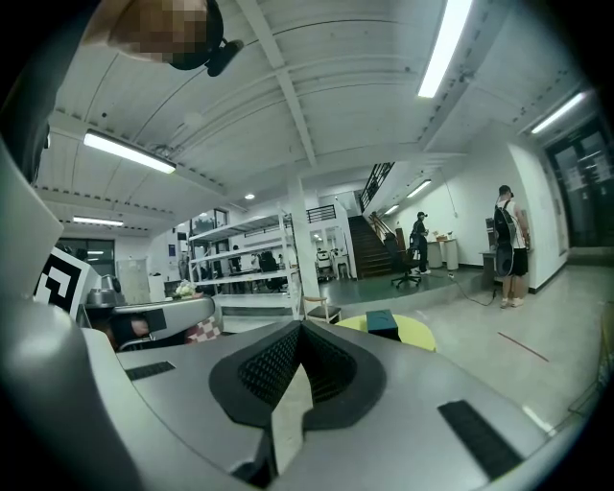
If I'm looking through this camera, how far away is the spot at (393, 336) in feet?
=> ~1.8ft.
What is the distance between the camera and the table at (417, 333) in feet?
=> ~1.8ft.
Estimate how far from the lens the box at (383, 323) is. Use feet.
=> ~2.1ft.
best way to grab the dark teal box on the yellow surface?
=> grip it by opposite sides
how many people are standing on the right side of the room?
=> two
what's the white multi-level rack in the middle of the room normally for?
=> It's for storing things on its shelves.
